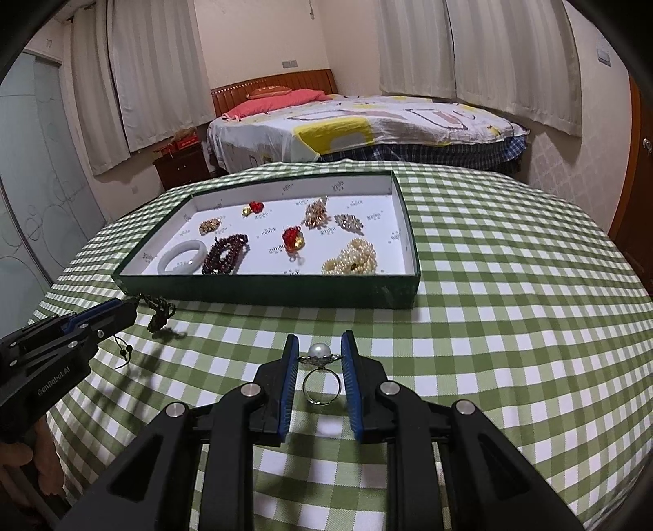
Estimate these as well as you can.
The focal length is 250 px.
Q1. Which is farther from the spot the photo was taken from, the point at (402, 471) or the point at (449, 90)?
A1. The point at (449, 90)

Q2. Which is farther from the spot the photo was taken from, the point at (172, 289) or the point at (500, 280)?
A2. The point at (172, 289)

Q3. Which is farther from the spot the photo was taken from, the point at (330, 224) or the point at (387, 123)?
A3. The point at (387, 123)

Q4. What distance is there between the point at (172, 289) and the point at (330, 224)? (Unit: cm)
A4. 18 cm

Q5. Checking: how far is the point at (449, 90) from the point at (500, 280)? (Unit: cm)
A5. 178 cm

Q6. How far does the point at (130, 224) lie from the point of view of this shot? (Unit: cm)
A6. 45 cm

